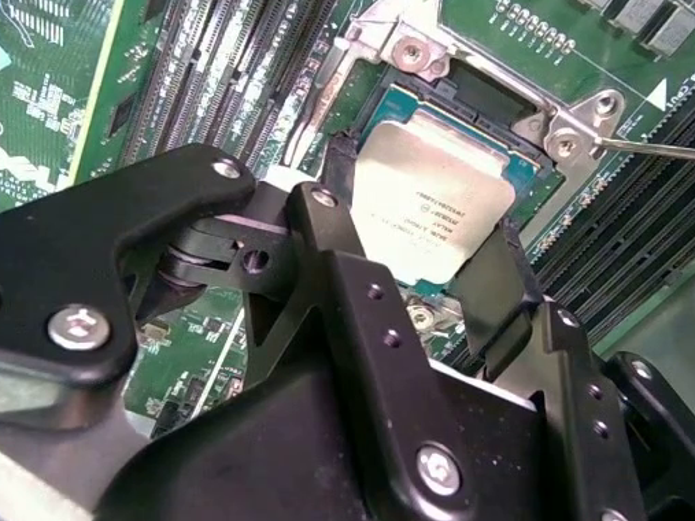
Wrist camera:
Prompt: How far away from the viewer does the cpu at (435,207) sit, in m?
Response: 0.145

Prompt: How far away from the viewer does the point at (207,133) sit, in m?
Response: 0.144

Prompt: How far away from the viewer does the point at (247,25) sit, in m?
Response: 0.127

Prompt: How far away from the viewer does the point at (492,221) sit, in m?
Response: 0.146

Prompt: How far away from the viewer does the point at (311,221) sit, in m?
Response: 0.102

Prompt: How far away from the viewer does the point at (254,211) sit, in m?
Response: 0.110

